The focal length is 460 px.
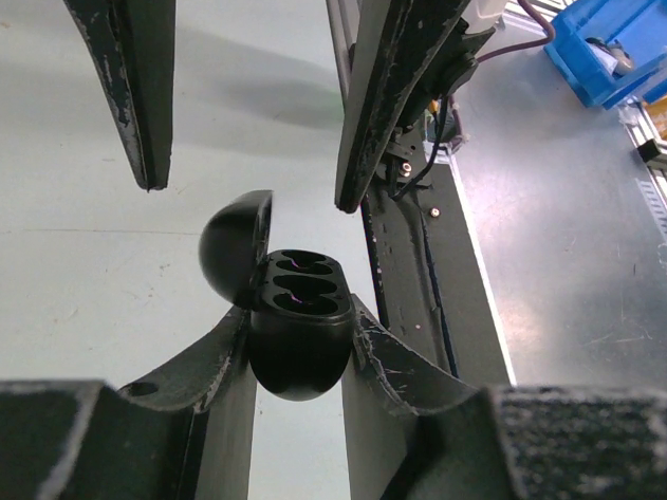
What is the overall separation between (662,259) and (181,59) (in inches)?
25.37

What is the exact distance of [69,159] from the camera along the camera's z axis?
355 millimetres

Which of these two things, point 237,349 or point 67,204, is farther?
point 67,204

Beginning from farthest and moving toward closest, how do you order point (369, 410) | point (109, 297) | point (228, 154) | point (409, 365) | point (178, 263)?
1. point (228, 154)
2. point (178, 263)
3. point (109, 297)
4. point (409, 365)
5. point (369, 410)

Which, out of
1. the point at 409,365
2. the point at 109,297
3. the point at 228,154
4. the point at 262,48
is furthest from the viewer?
the point at 262,48

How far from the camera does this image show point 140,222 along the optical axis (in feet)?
1.167

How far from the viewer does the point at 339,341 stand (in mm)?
99

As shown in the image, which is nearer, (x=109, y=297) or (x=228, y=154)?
(x=109, y=297)

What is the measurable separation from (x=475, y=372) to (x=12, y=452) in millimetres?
426

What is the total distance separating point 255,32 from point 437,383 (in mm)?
520

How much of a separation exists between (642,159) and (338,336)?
794mm

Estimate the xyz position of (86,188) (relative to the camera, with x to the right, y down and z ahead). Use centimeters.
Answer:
(-19.7, -4.9, 35.0)

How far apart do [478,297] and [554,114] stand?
373 millimetres

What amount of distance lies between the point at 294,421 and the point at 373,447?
73 millimetres

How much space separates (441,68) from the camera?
41.5 cm

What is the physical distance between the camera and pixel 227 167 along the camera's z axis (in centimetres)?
41.3

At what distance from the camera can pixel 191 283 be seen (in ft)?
1.152

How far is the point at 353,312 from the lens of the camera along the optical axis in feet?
0.361

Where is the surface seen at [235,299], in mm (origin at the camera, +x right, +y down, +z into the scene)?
(-22, 11, 102)

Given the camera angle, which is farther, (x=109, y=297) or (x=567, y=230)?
(x=567, y=230)

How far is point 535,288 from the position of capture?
498 mm

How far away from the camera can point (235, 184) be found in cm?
40.8

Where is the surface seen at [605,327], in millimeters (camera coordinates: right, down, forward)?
(299, 85, 516)
